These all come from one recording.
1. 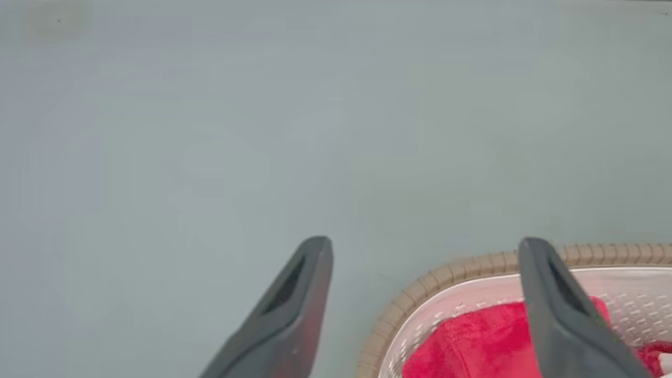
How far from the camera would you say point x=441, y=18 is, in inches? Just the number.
18.5
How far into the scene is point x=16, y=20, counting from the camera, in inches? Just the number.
18.8
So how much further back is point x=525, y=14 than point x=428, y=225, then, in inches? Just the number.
3.9
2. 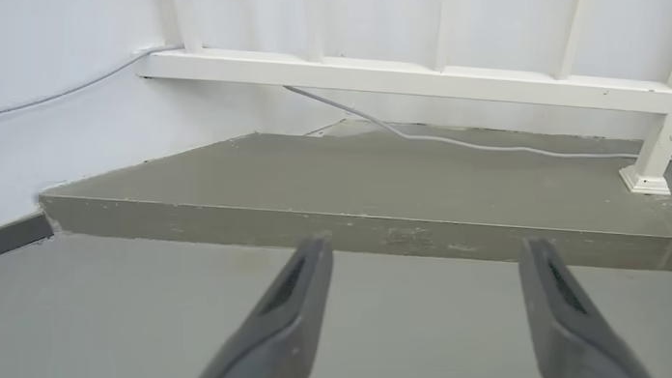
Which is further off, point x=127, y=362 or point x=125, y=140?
point x=125, y=140
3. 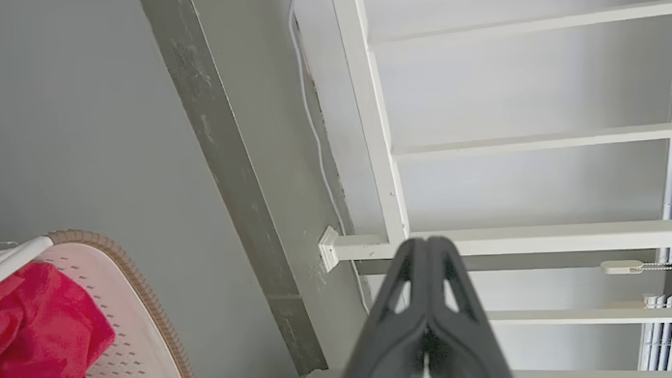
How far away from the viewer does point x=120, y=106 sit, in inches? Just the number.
25.2
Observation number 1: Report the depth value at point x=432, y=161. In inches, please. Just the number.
15.7
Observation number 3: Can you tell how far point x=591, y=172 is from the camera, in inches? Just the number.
38.9
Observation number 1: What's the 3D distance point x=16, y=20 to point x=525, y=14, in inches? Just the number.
18.9
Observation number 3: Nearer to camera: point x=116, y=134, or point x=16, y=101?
point x=16, y=101
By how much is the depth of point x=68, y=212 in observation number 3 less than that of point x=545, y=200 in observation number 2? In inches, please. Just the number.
7.8
